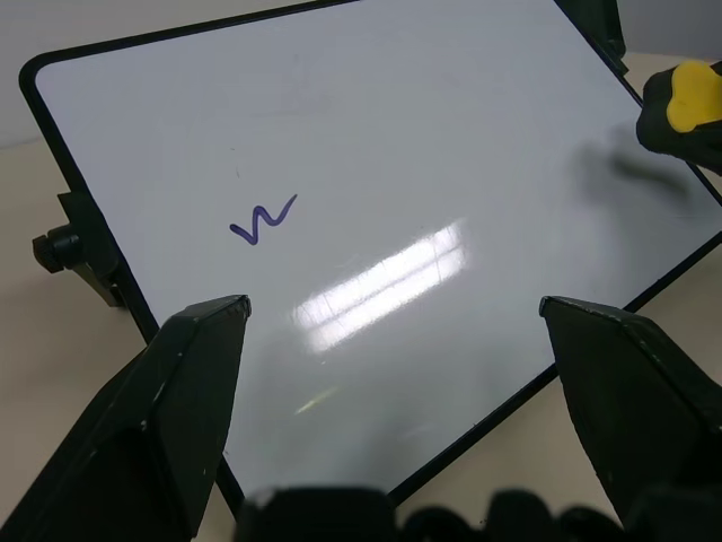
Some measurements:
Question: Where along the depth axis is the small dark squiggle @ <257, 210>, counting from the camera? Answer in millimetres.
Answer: 169

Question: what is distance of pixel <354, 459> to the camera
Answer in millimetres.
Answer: 145

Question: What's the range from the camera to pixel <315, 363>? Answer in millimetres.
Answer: 153

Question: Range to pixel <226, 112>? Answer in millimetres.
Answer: 180

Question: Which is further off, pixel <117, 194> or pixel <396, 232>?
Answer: pixel <396, 232>

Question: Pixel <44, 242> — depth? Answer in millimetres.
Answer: 137

